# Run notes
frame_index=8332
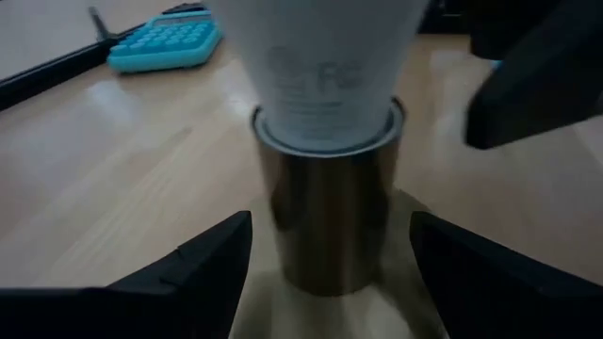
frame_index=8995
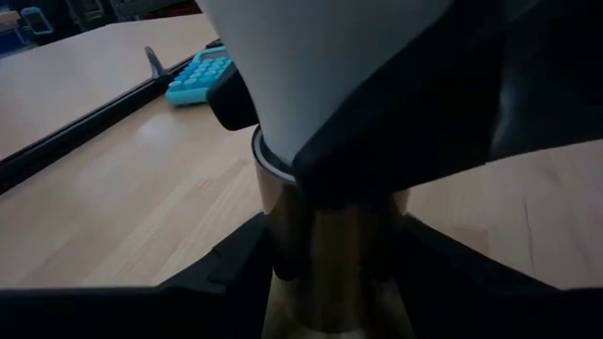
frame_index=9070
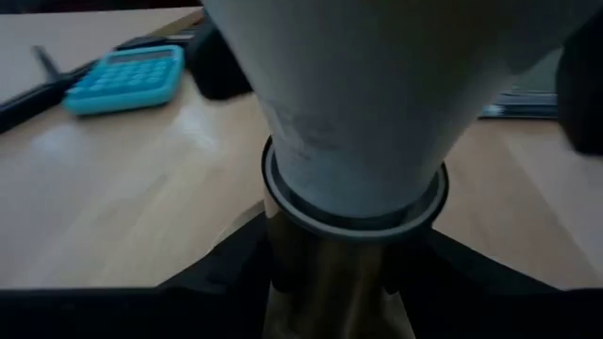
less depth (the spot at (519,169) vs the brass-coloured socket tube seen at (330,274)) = The brass-coloured socket tube seen at (330,274).
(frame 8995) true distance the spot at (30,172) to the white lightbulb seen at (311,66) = 35.5 cm.
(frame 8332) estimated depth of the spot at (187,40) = 32.3 cm.
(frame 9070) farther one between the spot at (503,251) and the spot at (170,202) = The spot at (170,202).
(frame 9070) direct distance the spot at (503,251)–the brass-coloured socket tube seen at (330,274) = 13.0 cm.
